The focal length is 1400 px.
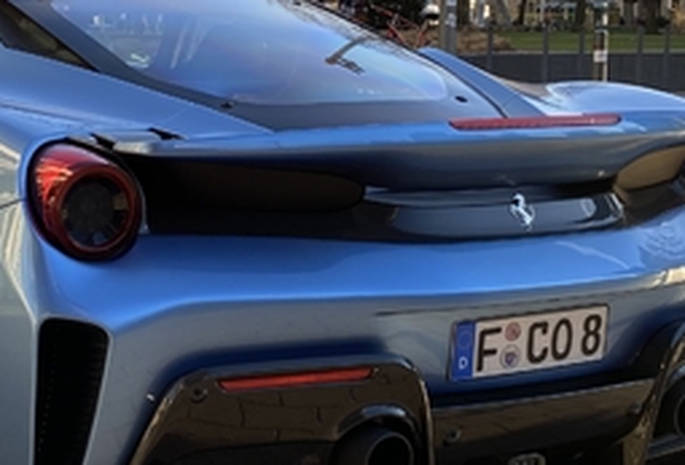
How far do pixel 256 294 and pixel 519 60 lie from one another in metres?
22.8

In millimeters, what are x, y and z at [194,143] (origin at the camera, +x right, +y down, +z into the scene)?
(-272, -163, 2567)

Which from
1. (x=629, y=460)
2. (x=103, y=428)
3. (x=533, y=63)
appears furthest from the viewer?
(x=533, y=63)

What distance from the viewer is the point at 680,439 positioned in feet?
10.2

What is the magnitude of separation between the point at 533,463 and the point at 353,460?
495 millimetres

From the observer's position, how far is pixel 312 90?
10.5ft

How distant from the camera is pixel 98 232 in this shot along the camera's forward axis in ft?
8.20

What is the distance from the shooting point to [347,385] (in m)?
2.55

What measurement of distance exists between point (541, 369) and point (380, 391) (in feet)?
1.36

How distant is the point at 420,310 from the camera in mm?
2636

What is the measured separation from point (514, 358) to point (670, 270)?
1.44 ft

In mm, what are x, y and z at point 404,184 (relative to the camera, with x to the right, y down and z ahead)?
(120, -95, 2756)

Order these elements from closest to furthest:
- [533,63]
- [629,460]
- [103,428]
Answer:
[103,428] → [629,460] → [533,63]

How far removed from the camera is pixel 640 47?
24321 millimetres

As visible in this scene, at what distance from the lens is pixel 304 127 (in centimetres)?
278

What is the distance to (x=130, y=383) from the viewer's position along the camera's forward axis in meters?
2.45

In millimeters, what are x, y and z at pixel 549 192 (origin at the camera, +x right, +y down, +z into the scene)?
(433, -86, 2969)

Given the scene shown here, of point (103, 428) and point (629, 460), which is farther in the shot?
point (629, 460)

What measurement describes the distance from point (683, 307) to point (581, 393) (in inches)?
13.8

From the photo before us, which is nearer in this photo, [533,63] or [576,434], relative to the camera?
[576,434]

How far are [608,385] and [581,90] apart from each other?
117 centimetres

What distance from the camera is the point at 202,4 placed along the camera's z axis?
3.78m

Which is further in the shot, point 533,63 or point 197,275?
point 533,63
